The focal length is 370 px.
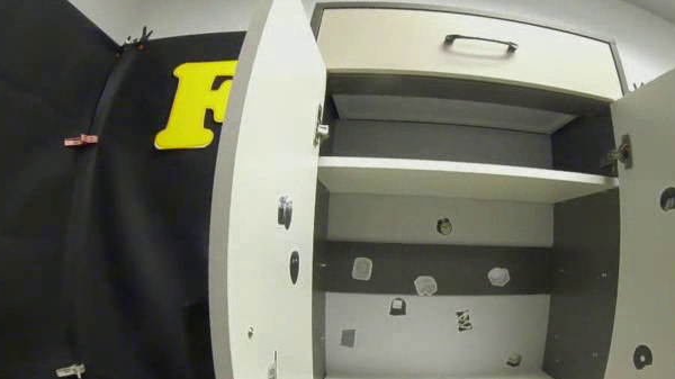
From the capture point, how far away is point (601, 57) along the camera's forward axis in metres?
0.43

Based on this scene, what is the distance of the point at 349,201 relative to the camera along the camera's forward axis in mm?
726

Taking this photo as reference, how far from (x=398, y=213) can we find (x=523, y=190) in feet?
0.83

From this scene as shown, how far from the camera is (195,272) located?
0.82 m

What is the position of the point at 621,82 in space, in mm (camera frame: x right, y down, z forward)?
(422, -213, 409)

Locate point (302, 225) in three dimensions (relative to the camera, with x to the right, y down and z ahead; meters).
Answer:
(-0.042, 0.047, 0.415)

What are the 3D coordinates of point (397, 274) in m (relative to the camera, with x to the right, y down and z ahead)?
(0.118, 0.193, 0.688)

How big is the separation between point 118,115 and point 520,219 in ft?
3.64

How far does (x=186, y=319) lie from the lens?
0.80 metres

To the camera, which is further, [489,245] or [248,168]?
[489,245]

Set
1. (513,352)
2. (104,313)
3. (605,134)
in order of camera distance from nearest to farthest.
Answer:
1. (605,134)
2. (513,352)
3. (104,313)

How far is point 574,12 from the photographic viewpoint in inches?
44.41

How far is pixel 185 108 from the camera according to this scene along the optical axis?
3.032ft

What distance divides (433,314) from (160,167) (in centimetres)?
79.1

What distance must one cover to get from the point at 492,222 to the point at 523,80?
35.0 centimetres

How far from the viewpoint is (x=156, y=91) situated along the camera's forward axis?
0.94 meters

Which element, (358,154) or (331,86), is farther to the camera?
(358,154)

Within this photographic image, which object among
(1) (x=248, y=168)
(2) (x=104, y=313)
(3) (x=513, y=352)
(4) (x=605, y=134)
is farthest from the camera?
(2) (x=104, y=313)

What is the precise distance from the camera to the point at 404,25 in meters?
0.49

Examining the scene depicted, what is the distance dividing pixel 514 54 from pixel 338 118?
15.44 inches

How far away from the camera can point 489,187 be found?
550 mm

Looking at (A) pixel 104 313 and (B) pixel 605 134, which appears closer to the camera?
(B) pixel 605 134

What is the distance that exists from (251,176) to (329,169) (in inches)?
10.25
